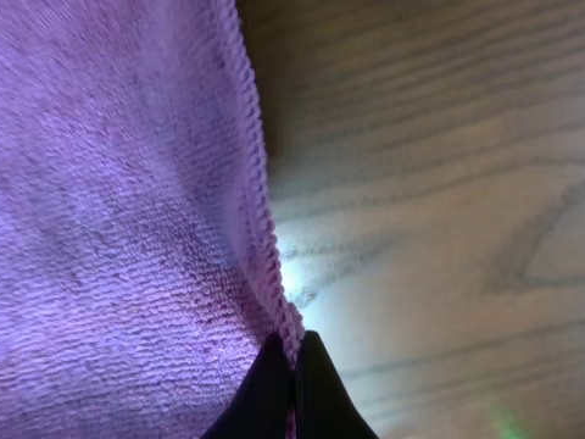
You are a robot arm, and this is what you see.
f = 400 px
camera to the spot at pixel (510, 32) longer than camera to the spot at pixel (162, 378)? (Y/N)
N
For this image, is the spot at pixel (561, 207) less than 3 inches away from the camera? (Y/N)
N
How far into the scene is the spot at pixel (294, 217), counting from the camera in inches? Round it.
5 inches
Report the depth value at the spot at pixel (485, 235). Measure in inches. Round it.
6 inches
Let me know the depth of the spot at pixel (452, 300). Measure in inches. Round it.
6 inches
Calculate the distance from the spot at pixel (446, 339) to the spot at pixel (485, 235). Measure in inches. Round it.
2 inches
